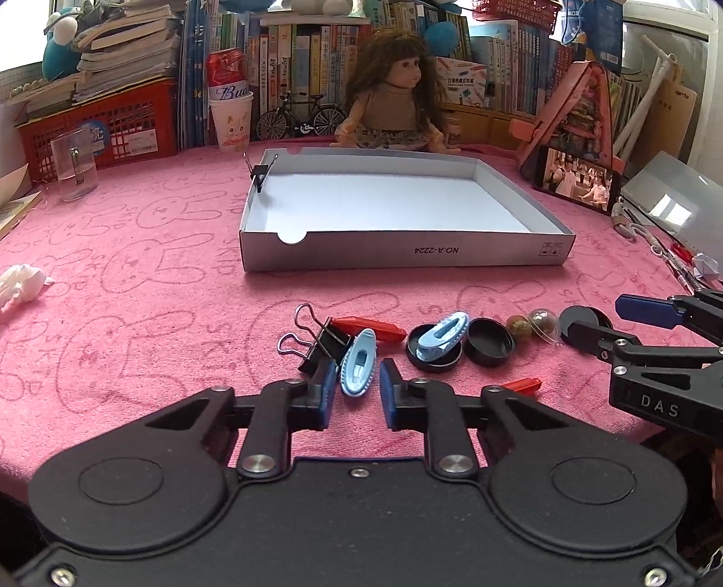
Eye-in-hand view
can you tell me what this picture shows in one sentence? a black robot gripper reaches over a table with a pink cloth, where clips, black caps and small bits lie in front of a shallow open box, with a doll, a phone and rows of books behind it.
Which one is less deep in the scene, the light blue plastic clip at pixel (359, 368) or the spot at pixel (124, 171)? The light blue plastic clip at pixel (359, 368).
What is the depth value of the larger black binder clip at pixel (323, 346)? Around 7.0 inches.
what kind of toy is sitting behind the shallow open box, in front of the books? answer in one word doll
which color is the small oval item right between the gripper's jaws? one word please blue
